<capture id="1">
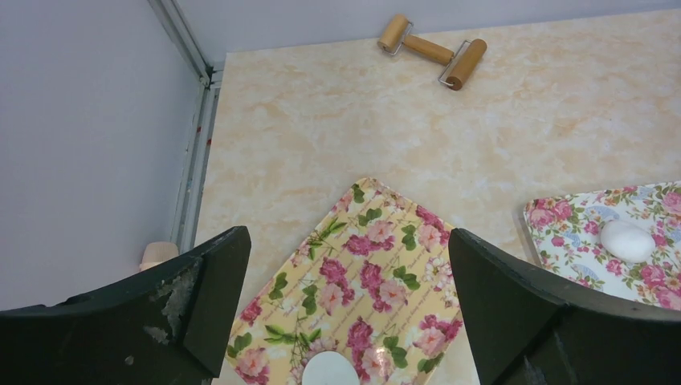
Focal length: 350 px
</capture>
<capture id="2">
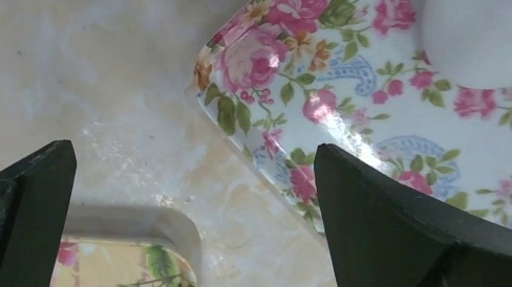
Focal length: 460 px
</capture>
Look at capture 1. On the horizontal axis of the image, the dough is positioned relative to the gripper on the right.
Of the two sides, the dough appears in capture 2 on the right.
